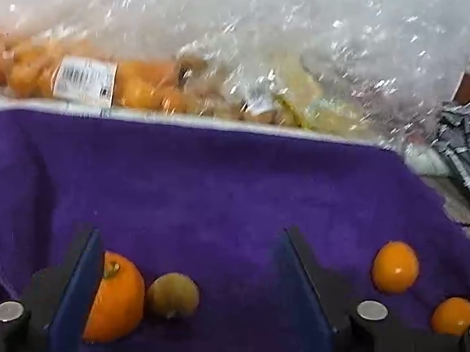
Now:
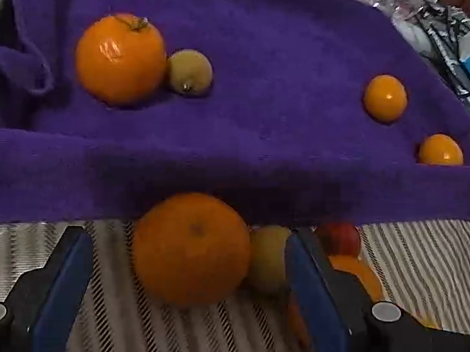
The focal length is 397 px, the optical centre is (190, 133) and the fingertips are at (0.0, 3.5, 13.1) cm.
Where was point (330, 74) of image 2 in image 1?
[336, 248]
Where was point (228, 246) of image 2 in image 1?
out of view
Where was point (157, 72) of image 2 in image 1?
[136, 311]
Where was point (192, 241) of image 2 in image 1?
out of view
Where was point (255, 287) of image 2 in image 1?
out of view
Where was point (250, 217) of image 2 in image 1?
out of view
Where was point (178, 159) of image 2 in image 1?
out of view
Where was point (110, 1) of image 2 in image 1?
[95, 204]
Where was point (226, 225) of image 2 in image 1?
out of view
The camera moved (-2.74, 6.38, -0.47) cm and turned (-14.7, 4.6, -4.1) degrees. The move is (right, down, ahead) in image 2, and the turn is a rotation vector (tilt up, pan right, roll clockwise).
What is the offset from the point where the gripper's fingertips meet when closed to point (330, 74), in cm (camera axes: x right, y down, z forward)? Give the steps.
Same point in image 1: (336, 248)
Lens distortion: too large to triangulate
Depth ≈ 28.5 cm
Right of the camera ≈ 10.6 cm
Down from the camera ≈ -4.5 cm
From the fingertips = (right, down, depth) - fingertips = (10.6, -4.5, 28.5) - (0.0, 3.5, 13.1) = (10.6, -8.0, 15.4) cm
Would closing now pinch that exact spot? no
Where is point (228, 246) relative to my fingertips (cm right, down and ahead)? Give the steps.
Same point in image 1: out of view, so can't triangulate
Depth ≈ 13.1 cm
Right of the camera ≈ 1.3 cm
Down from the camera ≈ 3.9 cm
From the fingertips = (right, down, depth) - fingertips = (1.3, 3.9, 13.1) - (0.0, 3.5, 13.1) = (1.3, 0.4, 0.0) cm
Would closing now pinch that exact spot? yes
